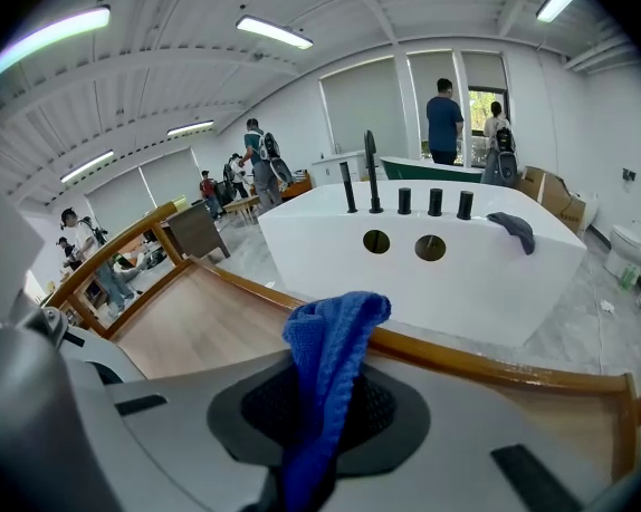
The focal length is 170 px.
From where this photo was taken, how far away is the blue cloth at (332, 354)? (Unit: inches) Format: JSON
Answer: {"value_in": 2.7}
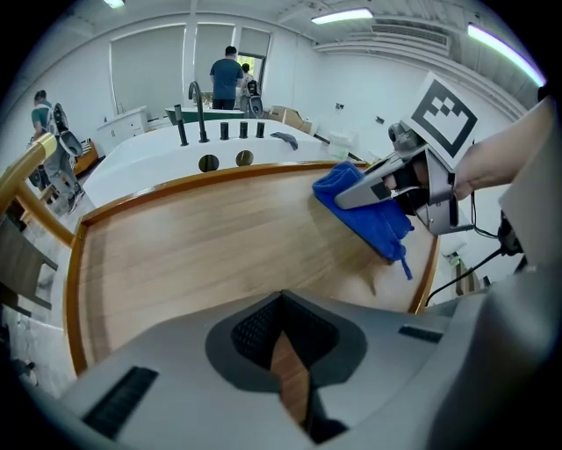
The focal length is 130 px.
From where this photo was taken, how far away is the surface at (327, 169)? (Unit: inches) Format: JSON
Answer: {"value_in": 10.8}
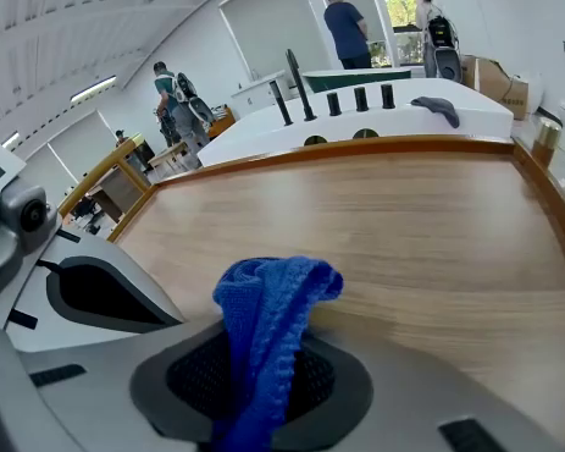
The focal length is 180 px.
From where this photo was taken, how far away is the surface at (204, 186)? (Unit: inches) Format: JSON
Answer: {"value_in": 11.6}
